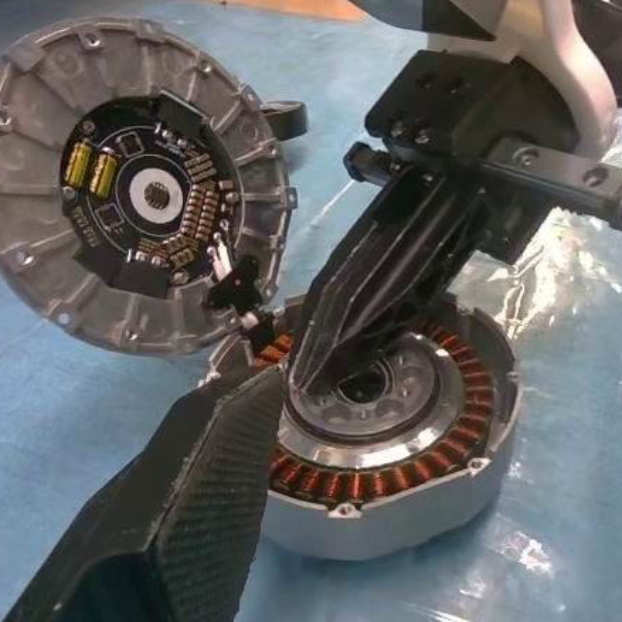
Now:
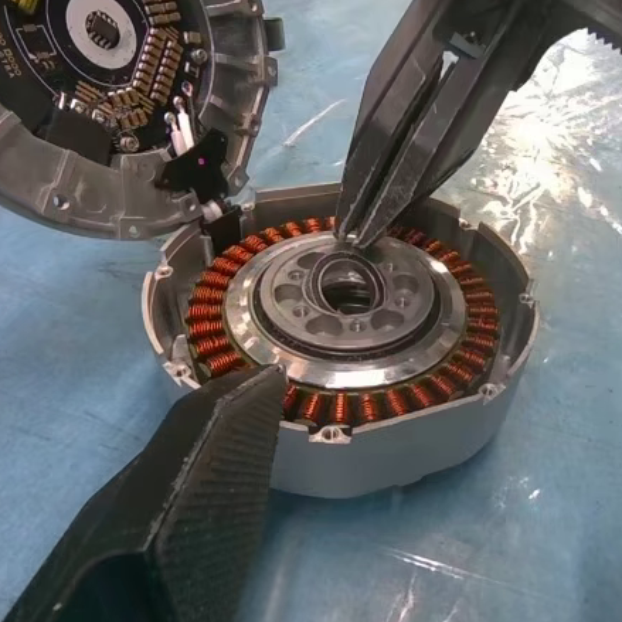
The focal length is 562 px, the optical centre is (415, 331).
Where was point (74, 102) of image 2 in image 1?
[138, 254]
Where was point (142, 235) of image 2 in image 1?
[194, 349]
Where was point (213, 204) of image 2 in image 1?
[249, 314]
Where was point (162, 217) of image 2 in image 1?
[209, 331]
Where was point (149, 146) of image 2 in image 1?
[196, 276]
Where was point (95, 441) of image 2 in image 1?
hidden
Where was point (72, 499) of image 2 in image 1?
hidden
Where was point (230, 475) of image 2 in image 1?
on the gripper
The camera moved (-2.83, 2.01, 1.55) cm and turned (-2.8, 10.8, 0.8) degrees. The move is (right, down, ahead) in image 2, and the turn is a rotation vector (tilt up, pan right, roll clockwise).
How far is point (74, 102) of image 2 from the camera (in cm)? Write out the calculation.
Same point in image 1: (138, 254)
Lens distortion: small
Corrected for the turn = (138, 254) rotated by (2.8, -10.8, -0.8) degrees = (-14, 220)
Parallax in y = 220 − 102 = 118 px
Pixels from centre = 220 − 331 = -111 px
Depth = (focal length × move down − pixels from centre × move ahead) / parallax = (562 × 2.01 − (-111) × 1.55) / 118 = (1129.62 − (-172.05)) / 118 = 1301.67 / 118 = 11.0 cm
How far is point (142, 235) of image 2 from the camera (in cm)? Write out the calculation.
Same point in image 1: (194, 349)
Lens distortion: small
Corrected for the turn = (194, 349) rotated by (2.8, -10.8, -0.8) degrees = (60, 326)
Parallax in y = 326 − 235 = 91 px
Pixels from centre = 326 − 331 = -5 px
Depth = (focal length × move down − pixels from centre × move ahead) / parallax = (562 × 2.01 − (-5) × 1.55) / 91 = (1129.62 − (-7.75)) / 91 = 1137.37 / 91 = 12.5 cm
